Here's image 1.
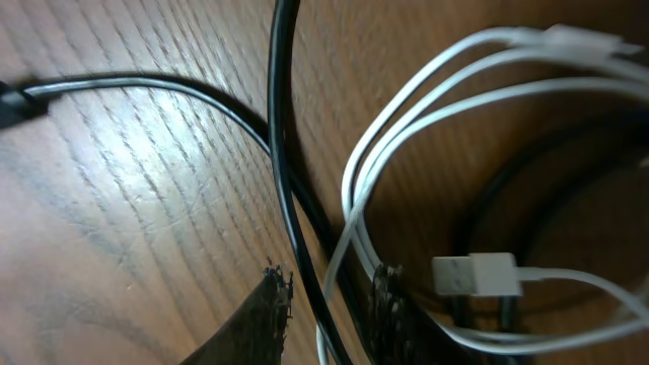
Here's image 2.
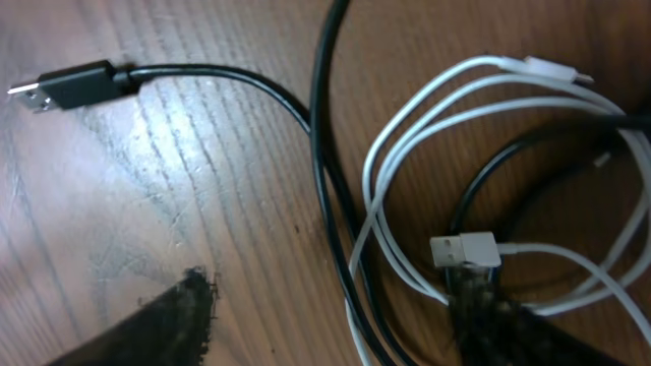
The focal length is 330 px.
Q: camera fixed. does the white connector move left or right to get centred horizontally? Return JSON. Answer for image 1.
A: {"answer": "left"}
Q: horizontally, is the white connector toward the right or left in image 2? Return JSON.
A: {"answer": "right"}
